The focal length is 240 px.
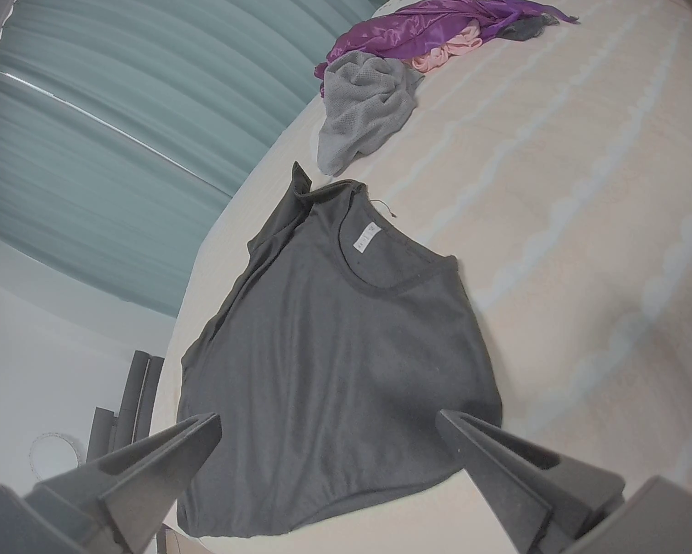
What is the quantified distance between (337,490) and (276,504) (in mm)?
92

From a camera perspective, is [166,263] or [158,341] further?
[158,341]

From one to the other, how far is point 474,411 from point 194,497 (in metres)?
0.45

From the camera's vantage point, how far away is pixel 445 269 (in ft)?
0.54

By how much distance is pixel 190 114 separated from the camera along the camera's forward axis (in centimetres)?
107.8

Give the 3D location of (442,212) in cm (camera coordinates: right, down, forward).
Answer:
(8.3, -5.5, 19.7)

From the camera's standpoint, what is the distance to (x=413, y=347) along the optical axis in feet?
0.50

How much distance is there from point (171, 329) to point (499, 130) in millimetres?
2841

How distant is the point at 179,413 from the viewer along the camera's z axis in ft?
1.31

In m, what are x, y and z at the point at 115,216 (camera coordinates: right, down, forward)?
(-1.725, -0.514, 1.289)

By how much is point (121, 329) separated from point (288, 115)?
2370 mm

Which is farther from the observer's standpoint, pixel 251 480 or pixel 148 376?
pixel 148 376

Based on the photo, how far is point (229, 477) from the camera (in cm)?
21.6

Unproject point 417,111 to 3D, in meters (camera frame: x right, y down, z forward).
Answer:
(0.104, -0.234, 0.296)

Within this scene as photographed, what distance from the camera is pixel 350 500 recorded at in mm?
115

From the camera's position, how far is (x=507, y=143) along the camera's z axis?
17.6 cm

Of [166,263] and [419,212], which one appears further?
[166,263]

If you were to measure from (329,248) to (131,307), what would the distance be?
269.2 centimetres

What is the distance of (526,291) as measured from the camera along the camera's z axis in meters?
0.13

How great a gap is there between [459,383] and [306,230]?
0.947 ft

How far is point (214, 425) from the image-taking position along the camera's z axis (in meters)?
0.07

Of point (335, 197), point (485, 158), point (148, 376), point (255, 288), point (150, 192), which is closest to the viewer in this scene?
point (485, 158)

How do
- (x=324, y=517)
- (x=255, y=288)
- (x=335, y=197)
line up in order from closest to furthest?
(x=324, y=517) → (x=335, y=197) → (x=255, y=288)
